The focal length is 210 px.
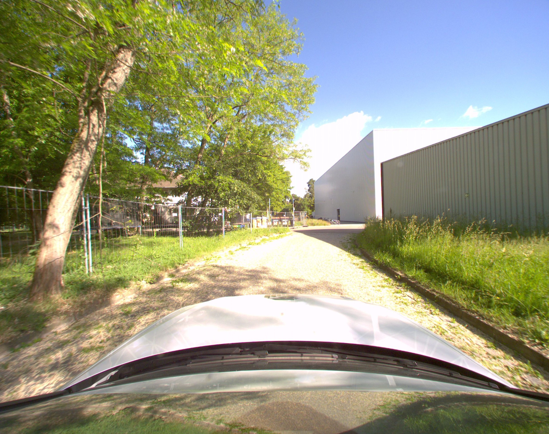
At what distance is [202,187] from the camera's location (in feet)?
43.9

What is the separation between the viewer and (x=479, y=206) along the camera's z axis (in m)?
9.02

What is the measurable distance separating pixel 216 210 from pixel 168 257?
595 cm

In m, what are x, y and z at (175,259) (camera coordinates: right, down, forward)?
(-3.22, 1.36, 6.44)

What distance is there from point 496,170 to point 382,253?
634 cm

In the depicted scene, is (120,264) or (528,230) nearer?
(120,264)

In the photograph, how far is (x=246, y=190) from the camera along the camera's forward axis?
12135mm

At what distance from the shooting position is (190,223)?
44.2 ft

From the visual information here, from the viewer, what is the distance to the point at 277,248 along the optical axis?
946 centimetres

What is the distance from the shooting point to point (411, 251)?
572cm

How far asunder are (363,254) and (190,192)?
36.0 feet

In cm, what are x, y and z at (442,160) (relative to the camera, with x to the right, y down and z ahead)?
(874, -290, 1092)

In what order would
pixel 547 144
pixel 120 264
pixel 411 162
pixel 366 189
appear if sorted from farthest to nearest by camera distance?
pixel 366 189, pixel 411 162, pixel 547 144, pixel 120 264

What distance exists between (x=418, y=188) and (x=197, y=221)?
46.5ft

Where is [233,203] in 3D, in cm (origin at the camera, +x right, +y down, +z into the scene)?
(-258, -71, 1194)

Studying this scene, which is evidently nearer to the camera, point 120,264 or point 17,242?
point 120,264

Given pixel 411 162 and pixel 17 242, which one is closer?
pixel 411 162

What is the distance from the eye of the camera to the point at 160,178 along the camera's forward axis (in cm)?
1117

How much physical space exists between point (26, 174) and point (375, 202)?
34409 millimetres

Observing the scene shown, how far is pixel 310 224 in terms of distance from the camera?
101ft

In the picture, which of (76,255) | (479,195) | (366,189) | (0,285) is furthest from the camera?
(366,189)

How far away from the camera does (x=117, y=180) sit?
19.3m

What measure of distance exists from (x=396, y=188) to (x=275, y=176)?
13.7 meters
